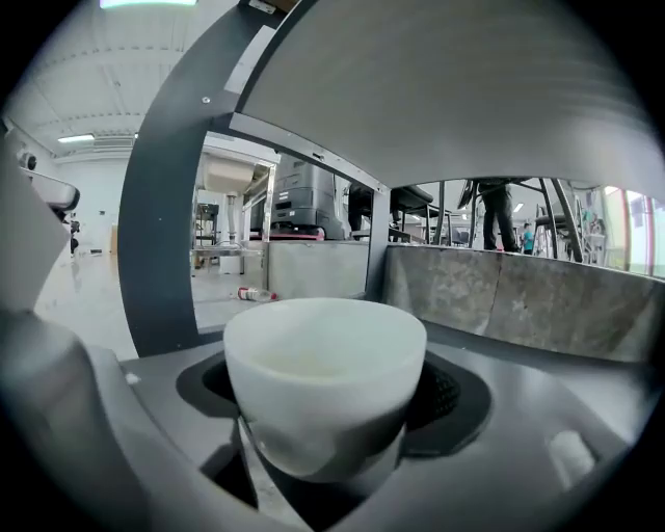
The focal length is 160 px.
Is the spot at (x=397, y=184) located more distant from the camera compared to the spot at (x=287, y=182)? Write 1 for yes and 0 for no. 0
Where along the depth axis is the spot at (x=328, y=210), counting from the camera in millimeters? It's roughly 1374 mm from the lens.
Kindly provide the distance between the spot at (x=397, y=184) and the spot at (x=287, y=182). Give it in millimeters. Estimated: 1257 mm.
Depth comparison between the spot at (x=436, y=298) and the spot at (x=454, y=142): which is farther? Farther: the spot at (x=436, y=298)
